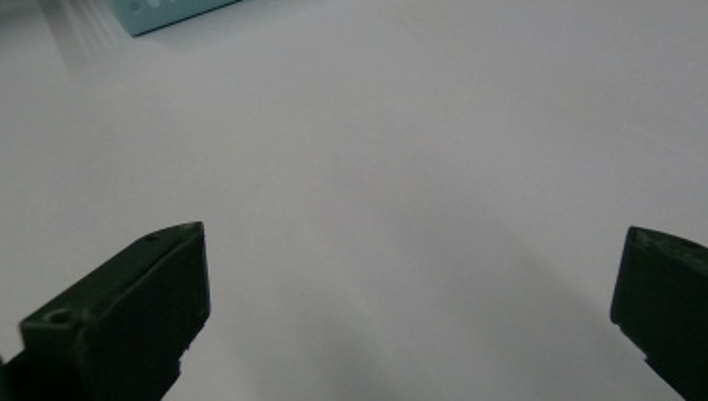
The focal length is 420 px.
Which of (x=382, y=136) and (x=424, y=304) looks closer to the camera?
(x=424, y=304)

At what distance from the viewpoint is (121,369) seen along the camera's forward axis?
63 millimetres

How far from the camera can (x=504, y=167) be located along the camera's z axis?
0.707ft

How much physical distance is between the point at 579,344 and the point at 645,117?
152 mm

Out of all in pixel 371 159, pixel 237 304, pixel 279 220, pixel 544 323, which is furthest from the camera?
pixel 371 159

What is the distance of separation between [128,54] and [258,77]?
122 millimetres

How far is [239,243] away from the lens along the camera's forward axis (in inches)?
7.91

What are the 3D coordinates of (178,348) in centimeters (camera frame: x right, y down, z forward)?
(-3.3, 2.8, 7.9)

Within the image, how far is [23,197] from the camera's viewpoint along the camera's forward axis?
23.9 cm

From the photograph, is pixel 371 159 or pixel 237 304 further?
pixel 371 159

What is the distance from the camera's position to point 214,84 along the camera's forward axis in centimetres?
29.5

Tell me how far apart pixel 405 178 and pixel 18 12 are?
1.420 feet

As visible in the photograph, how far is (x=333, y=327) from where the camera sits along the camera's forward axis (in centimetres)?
16.8

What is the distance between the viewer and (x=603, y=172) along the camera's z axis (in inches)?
8.10

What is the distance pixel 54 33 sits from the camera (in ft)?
1.223

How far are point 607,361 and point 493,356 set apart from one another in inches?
1.61

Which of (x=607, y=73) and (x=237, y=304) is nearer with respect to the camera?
(x=237, y=304)

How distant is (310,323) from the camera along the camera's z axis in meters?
0.170

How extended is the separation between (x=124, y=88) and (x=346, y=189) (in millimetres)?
198

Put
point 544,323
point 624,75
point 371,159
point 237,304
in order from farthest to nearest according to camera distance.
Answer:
point 624,75 > point 371,159 > point 237,304 > point 544,323

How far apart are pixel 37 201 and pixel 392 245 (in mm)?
200

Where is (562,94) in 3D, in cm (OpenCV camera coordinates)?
(12.8, -6.5, 25.0)

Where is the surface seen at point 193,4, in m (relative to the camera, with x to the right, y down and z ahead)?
(-0.135, -0.166, 0.356)
